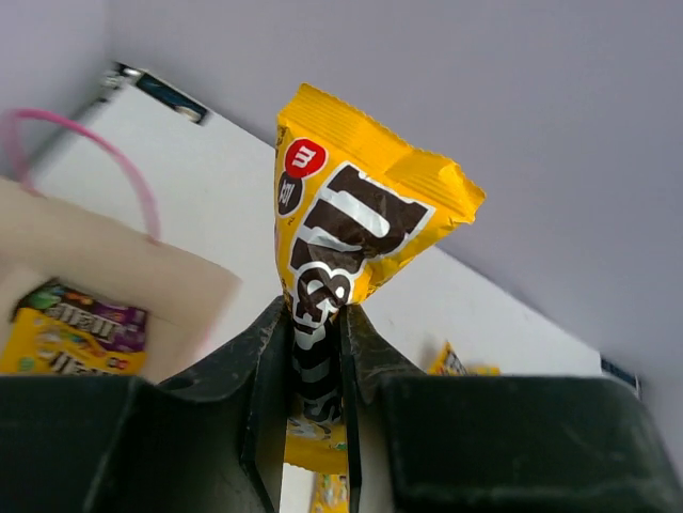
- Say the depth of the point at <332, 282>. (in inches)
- About 4.7 in from the camera.
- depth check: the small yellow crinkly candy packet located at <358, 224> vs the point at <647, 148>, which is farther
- The point at <647, 148> is farther.
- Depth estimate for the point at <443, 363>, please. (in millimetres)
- I'd say 640 mm.
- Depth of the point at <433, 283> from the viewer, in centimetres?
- I'd say 71.6 cm.
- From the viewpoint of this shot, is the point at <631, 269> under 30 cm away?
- no
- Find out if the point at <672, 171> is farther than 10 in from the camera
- yes
